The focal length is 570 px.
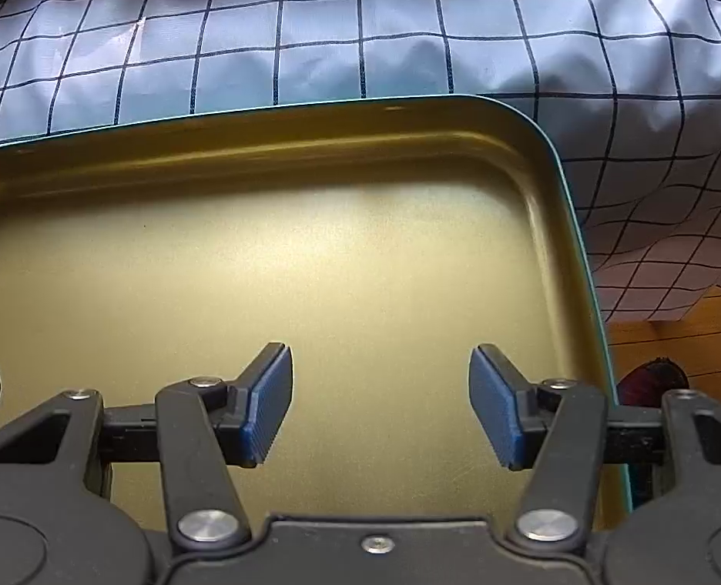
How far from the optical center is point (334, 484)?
7.67 inches

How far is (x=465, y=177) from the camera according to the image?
0.779ft

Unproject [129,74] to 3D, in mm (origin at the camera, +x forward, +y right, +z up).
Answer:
(256, -117, 106)

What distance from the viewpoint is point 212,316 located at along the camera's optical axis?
0.22 meters

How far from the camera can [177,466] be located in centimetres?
7.2

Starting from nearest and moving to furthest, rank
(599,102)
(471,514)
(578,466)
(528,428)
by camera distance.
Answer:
(578,466) → (528,428) → (471,514) → (599,102)

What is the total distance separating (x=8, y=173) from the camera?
0.805 ft

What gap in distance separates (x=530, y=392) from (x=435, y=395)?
10.6 centimetres

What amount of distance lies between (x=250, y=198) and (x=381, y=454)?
119 mm

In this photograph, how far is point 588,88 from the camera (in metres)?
0.24

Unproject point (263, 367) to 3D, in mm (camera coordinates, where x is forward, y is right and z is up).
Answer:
(118, -20, -16)

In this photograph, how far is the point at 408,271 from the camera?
224 millimetres

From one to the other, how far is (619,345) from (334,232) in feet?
1.60

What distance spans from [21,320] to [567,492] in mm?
239

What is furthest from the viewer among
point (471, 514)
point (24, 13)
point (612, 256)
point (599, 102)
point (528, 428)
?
point (612, 256)

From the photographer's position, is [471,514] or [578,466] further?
[471,514]

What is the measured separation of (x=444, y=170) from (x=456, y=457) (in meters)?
0.12

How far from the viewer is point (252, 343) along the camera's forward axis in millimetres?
217

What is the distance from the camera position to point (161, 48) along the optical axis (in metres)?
0.26

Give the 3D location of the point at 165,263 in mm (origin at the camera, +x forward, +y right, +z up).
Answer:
(232, -82, 11)

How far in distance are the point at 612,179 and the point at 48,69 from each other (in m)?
0.31

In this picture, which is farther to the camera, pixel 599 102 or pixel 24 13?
pixel 24 13
